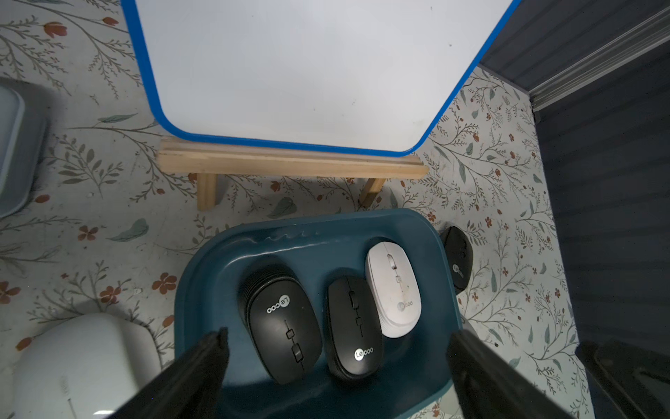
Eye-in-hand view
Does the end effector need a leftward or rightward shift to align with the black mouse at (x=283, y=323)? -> Left.
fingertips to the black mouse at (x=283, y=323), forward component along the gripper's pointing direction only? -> 7.9 centimeters.
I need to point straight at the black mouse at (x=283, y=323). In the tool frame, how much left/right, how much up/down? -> Left 4.5 centimeters, down 8.8 centimeters.
